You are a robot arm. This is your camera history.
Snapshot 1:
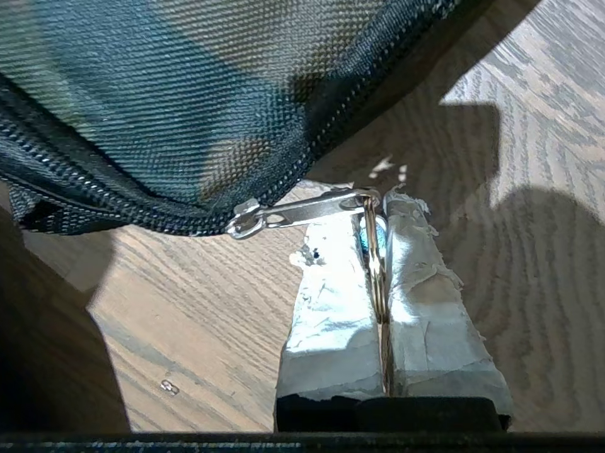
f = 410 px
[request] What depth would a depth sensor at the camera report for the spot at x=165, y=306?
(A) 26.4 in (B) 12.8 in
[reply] (B) 12.8 in
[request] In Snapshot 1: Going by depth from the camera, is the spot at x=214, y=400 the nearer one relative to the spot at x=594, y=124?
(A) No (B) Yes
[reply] (A) No
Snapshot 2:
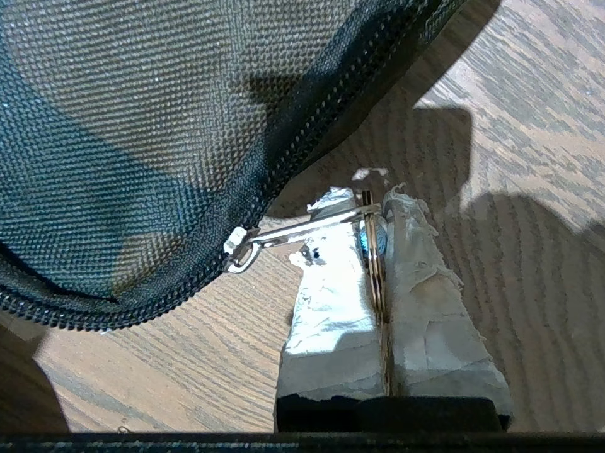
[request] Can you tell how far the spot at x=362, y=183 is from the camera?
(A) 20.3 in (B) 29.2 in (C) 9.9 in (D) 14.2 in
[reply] (C) 9.9 in
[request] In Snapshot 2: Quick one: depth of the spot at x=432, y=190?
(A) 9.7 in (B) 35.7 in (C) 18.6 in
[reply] (A) 9.7 in
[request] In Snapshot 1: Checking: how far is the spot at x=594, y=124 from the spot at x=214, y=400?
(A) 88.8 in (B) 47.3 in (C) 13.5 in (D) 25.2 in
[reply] (C) 13.5 in
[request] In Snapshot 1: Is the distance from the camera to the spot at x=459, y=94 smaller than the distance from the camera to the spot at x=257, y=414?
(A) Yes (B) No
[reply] (A) Yes
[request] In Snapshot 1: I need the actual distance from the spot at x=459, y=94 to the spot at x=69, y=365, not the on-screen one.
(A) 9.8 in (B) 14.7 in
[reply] (B) 14.7 in
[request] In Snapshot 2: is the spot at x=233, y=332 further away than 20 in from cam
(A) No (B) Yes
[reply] (A) No
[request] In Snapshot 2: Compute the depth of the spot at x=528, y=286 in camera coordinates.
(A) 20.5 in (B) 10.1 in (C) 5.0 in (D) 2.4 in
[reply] (B) 10.1 in
